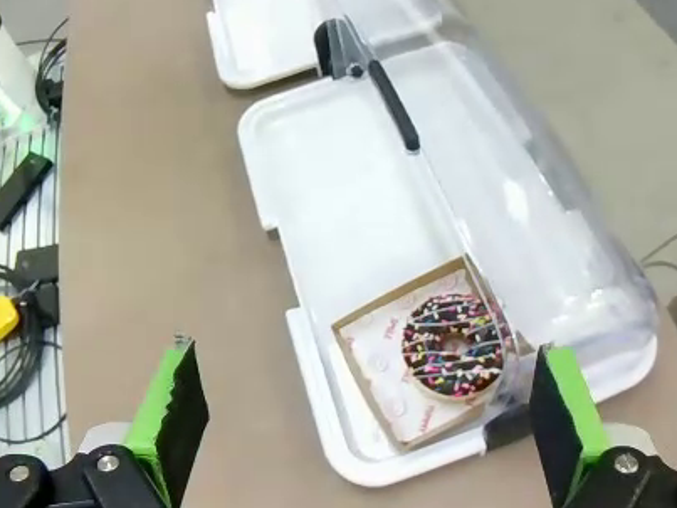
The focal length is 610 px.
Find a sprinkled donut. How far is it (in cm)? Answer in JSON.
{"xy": [452, 343], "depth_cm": 50.3}
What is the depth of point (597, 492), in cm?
8.3
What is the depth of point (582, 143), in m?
1.709
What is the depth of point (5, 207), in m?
0.922
